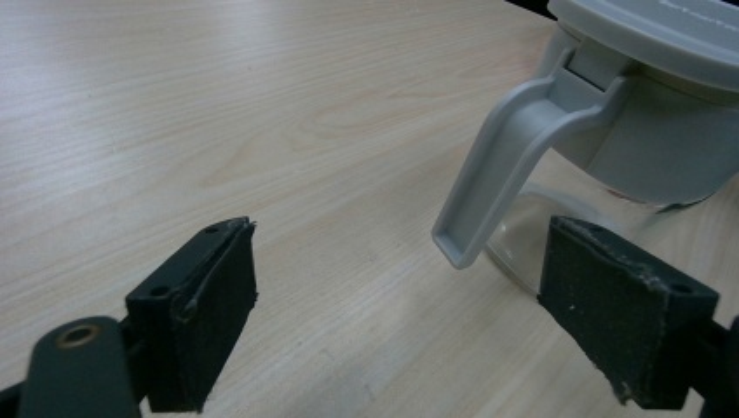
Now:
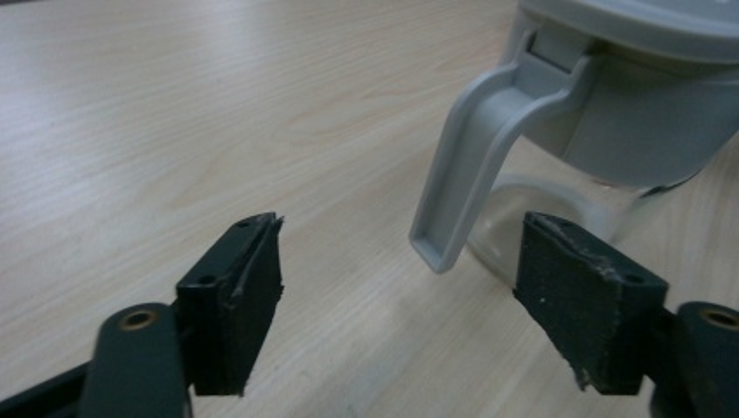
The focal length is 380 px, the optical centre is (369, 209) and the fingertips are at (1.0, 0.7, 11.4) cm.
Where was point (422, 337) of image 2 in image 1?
[436, 327]
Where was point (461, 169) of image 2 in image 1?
[490, 171]
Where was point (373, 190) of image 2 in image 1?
[396, 186]
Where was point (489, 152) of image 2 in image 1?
[521, 158]
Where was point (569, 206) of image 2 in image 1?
[584, 216]
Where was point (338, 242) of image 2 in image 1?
[361, 233]
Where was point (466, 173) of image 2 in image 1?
[495, 175]
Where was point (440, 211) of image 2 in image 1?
[465, 209]
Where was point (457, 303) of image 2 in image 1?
[470, 300]
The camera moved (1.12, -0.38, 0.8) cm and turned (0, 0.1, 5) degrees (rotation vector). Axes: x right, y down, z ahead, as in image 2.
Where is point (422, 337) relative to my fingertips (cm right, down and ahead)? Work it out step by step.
Match in image 1: (436, 327)
Lens distortion: small
Without the rotation = (436, 327) rotated by (0, -0.1, -5) degrees = (445, 321)
Disparity in x = 445 - 422 = 23 px
Pixels from centre = 445 - 369 = 76 px
Depth = (focal length · move right - pixels from centre · move ahead) / disparity = (380 · 1.12 - 76 · 0.8) / 23 = (425.6 - 60.8) / 23 = 364.8 / 23 = 15.9 cm
Right of the camera = (x - centre x) · depth / focal length = (422 - 369) · 15.9 / 380 = 2.2 cm
Down from the camera = (y - centre y) · depth / focal length = (337 - 209) · 15.9 / 380 = 5.4 cm
From the fingertips = (right, down, depth) - fingertips = (2.2, 5.4, 15.9) - (1.0, 0.7, 11.4) = (1.2, 4.7, 4.5) cm
Would the fingertips close on that exact spot? no
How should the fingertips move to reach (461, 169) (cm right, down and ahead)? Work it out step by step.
Match in image 1: (490, 171)
Lens distortion: small
Without the rotation = (490, 171) rotated by (0, -0.1, -5) degrees = (486, 161)
Disparity in x = 486 - 461 = 25 px
Pixels from centre = 486 - 369 = 117 px
Depth = (focal length · move right - pixels from centre · move ahead) / disparity = (380 · 1.12 - 117 · 0.8) / 25 = (425.6 - 93.6) / 25 = 332 / 25 = 13.3 cm
Right of the camera = (x - centre x) · depth / focal length = (461 - 369) · 13.3 / 380 = 3.2 cm
Down from the camera = (y - centre y) · depth / focal length = (169 - 209) · 13.3 / 380 = -1.4 cm
From the fingertips = (right, down, depth) - fingertips = (3.2, -1.4, 13.3) - (1.0, 0.7, 11.4) = (2.2, -2.1, 1.9) cm
Would the fingertips close on that exact spot? no
